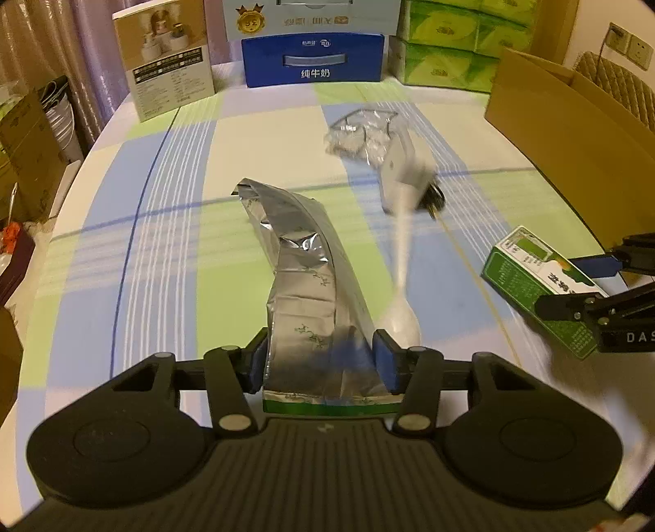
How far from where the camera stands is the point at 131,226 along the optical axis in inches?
9.90

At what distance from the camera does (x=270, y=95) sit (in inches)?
16.05

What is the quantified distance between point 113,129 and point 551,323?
23.29 inches

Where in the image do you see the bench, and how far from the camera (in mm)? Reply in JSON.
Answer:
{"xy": [172, 229], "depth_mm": 250}

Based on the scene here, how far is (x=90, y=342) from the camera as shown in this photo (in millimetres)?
181

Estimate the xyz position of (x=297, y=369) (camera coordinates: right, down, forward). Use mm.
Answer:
(-12, 46, 124)

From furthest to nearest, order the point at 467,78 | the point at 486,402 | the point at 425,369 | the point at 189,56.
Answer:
the point at 467,78 > the point at 189,56 > the point at 425,369 > the point at 486,402

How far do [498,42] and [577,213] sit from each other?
34.4 centimetres

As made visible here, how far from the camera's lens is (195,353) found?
184 millimetres

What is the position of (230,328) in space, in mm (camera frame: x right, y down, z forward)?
(-65, 46, 197)

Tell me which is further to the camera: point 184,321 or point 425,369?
point 184,321

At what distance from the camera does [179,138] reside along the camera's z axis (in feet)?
1.11

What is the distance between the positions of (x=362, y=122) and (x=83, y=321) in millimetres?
336

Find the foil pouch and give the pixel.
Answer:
(311, 287)

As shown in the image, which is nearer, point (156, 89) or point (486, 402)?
point (486, 402)

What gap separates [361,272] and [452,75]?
44.5 centimetres

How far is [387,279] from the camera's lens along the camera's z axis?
0.22 meters

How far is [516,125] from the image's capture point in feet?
1.11

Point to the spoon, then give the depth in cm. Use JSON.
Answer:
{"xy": [403, 287], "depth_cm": 22.1}

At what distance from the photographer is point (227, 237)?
24.6cm
